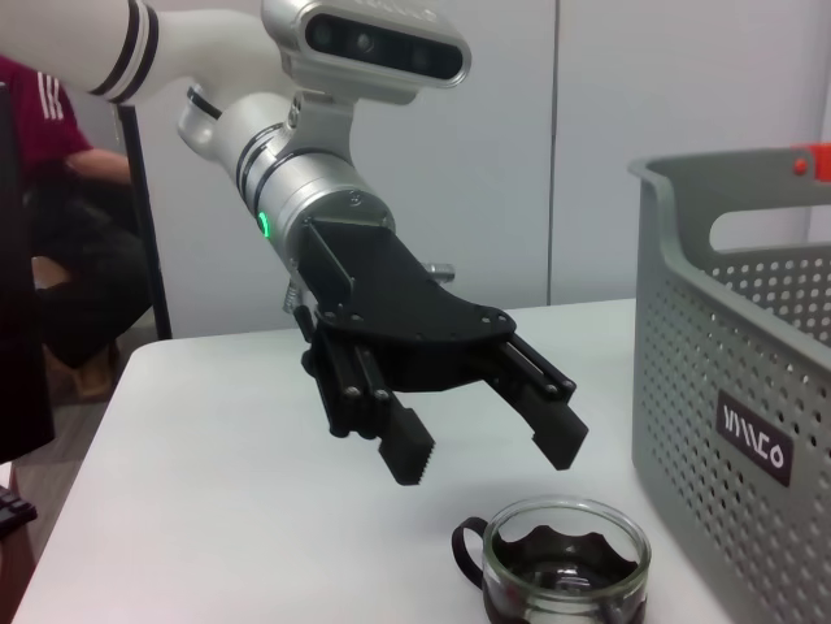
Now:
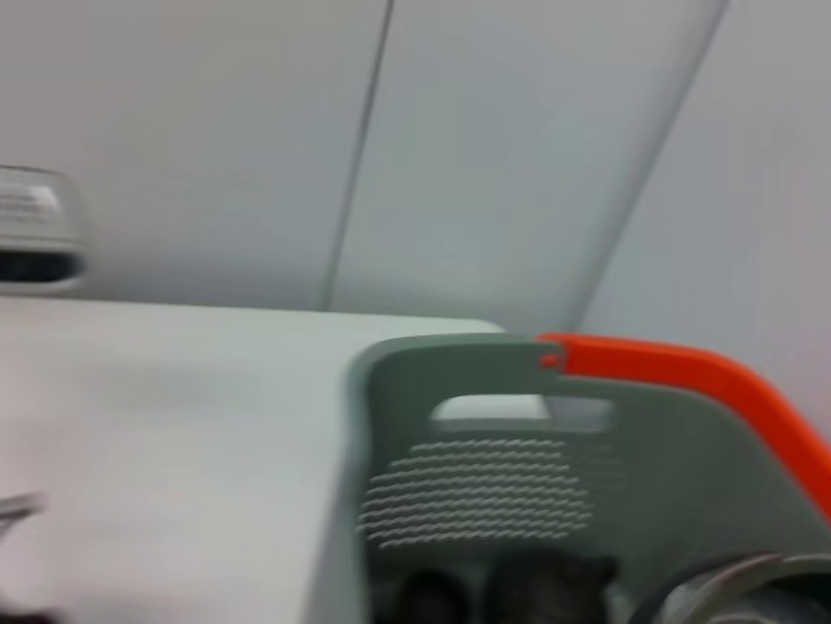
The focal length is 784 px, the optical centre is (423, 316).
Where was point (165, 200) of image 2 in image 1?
[410, 227]
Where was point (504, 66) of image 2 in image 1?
[674, 47]
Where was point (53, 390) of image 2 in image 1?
hidden
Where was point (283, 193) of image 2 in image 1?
[504, 201]
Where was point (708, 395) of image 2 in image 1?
out of view
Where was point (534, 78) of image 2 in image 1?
[702, 52]
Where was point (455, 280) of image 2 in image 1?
hidden
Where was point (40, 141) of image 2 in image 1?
hidden
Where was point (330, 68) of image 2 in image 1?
[529, 81]
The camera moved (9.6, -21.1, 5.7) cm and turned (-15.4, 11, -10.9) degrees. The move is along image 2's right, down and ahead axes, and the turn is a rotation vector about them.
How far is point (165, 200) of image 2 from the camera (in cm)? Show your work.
Match in image 1: (410, 227)
Lens distortion: small
With the camera's turn undone = (410, 227) rotated by (15.4, -11, 10.9) degrees = (291, -19)
Disparity in y = -19 - 200 = -219 px
Pixels from centre = -19 - 316 = -335 px
Depth = (focal length * move down - pixels from centre * move ahead) / disparity = (784 * (-21.1) - (-335) * 5.7) / (-219) = (-16542.4 - (-1909.5)) / (-219) = -14632.9 / (-219) = 66.8 cm
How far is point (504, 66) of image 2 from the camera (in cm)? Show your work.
Match in image 1: (674, 47)
Lens distortion: small
With the camera's turn undone = (674, 47) rotated by (15.4, -11, 10.9) degrees = (607, -151)
Disparity in y = -151 - 66 = -217 px
Pixels from centre = -151 - 316 = -467 px
Depth = (focal length * move down - pixels from centre * move ahead) / disparity = (784 * (-21.1) - (-467) * 5.7) / (-217) = (-16542.4 - (-2661.9)) / (-217) = -13880.5 / (-217) = 64.0 cm
